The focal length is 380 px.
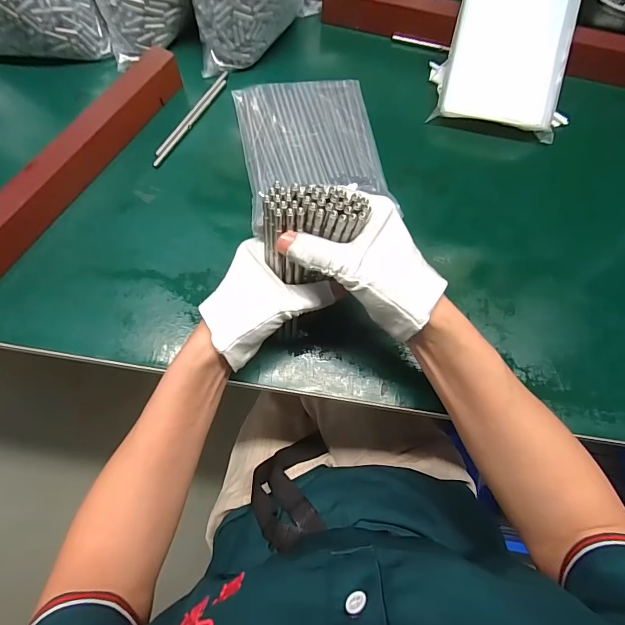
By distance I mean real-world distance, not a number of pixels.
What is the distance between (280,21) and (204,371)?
39.1 centimetres

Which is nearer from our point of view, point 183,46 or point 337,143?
point 337,143

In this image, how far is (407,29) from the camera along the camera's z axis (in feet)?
1.53

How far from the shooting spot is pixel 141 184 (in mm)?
392

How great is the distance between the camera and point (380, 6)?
0.45 meters

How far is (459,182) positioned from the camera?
1.351 feet

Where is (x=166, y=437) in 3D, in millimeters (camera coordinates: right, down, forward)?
(-105, 90, 274)

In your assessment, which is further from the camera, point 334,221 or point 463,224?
point 463,224

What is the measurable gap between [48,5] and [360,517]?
0.60 m

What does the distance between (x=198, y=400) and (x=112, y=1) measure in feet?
1.38

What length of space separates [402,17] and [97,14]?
0.34m

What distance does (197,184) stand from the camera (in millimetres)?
394

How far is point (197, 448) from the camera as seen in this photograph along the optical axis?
300 mm

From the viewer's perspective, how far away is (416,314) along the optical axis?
0.24 m

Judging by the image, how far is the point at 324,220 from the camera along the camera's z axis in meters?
0.24

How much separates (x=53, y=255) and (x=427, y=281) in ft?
1.11

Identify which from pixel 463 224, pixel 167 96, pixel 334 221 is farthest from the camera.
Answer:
pixel 167 96

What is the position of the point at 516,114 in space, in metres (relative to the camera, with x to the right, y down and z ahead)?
(0.217, -0.209, 0.411)

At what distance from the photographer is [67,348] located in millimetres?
337

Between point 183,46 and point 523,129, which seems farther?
point 183,46

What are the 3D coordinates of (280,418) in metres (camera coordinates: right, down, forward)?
(-0.043, 0.142, 0.507)

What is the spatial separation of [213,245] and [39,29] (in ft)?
0.96

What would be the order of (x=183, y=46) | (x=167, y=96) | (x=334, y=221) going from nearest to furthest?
(x=334, y=221), (x=167, y=96), (x=183, y=46)
